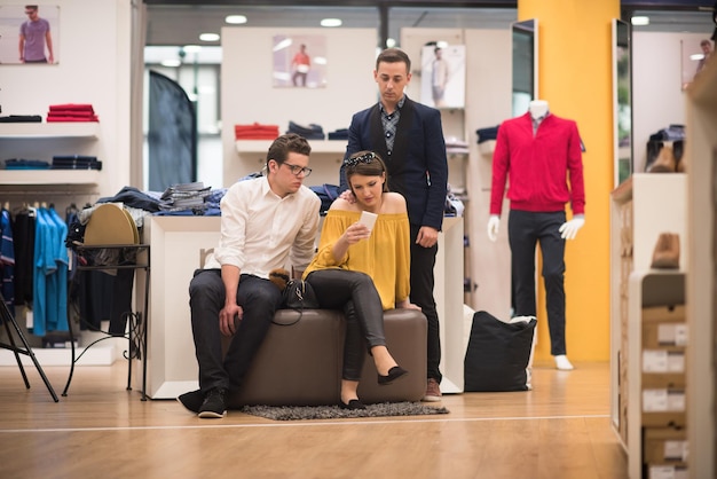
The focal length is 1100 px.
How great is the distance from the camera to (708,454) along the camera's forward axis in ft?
7.23

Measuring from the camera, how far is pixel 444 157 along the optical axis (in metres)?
4.74

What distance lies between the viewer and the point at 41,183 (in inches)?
294

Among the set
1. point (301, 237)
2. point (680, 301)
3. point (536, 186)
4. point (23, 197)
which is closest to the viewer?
point (680, 301)

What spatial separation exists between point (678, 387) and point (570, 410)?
1756mm

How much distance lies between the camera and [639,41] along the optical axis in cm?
846

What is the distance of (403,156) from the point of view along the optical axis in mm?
4703

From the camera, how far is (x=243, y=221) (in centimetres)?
456

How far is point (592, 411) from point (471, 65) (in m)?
4.62

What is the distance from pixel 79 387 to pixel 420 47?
4154 millimetres

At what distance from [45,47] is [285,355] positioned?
4.23 metres

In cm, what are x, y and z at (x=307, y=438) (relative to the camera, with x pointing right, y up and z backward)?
(-17, -65, -362)

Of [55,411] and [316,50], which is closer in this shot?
[55,411]

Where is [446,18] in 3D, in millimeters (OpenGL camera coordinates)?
(698, 1758, -8797)

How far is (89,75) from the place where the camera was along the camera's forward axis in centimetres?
773

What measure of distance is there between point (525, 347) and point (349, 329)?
4.13 feet

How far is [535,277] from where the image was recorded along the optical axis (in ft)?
22.1

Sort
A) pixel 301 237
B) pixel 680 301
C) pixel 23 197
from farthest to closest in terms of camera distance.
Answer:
pixel 23 197, pixel 301 237, pixel 680 301

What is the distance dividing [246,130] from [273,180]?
3578 millimetres

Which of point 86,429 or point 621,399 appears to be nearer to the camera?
point 621,399

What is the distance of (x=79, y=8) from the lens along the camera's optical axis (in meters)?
7.76

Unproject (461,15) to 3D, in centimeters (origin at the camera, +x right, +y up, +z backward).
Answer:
(82, 178, -880)
